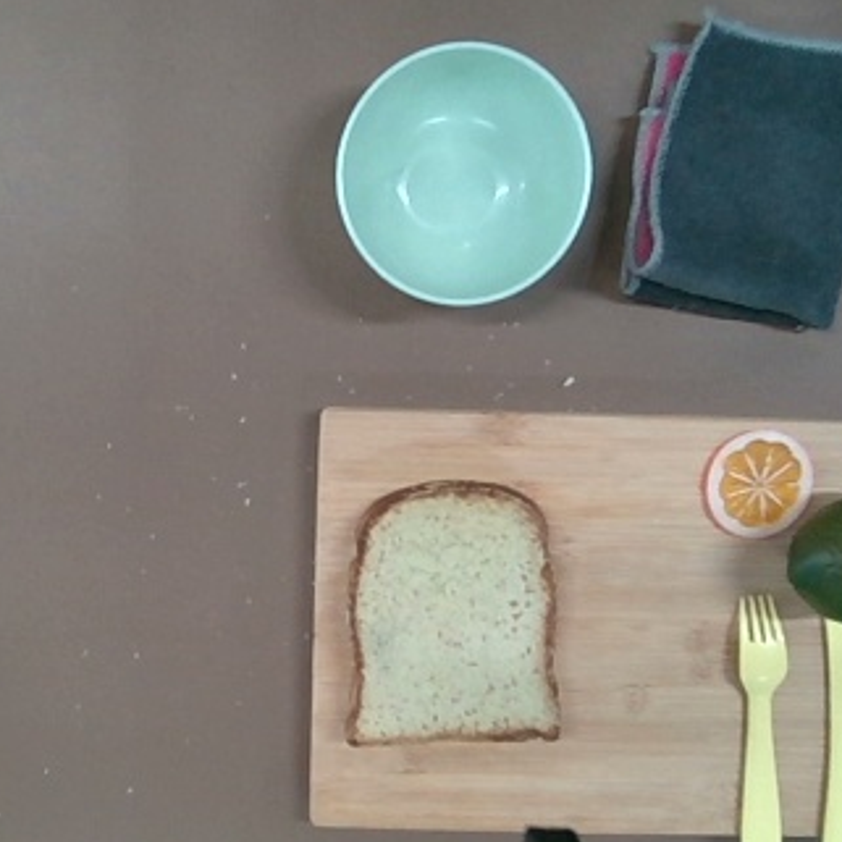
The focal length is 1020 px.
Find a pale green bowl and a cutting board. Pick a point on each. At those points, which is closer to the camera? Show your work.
Pale green bowl: at (465, 148), depth ≈ 50.6 cm
Cutting board: at (646, 759), depth ≈ 56.6 cm
Compare the depths: 50.6 < 56.6
Closer: pale green bowl
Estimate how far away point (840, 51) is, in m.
0.499
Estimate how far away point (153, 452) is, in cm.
55.3
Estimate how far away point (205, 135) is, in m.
0.524
